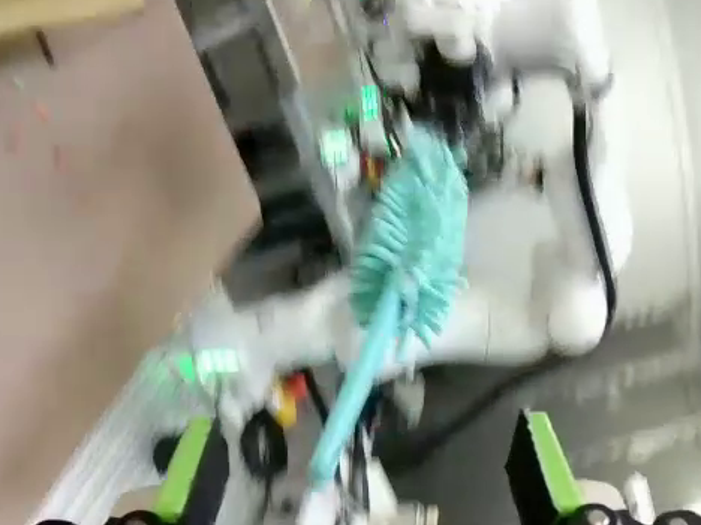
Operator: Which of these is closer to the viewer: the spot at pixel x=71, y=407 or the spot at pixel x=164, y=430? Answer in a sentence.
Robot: I'd say the spot at pixel x=71, y=407.
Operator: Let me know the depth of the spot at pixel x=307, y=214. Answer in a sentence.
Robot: It's roughly 97.9 inches from the lens.
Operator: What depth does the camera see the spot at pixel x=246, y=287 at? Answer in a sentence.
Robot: It's roughly 95.3 inches from the lens.
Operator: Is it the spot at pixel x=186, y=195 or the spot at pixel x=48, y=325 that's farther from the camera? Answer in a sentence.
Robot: The more distant is the spot at pixel x=186, y=195.
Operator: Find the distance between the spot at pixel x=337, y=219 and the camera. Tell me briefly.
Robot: Approximately 80.0 inches.
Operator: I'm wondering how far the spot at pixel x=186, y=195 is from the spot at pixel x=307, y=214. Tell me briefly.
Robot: Straight line: 65.5 inches.
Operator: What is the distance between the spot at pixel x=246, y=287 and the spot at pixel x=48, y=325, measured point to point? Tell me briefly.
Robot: 75.0 inches
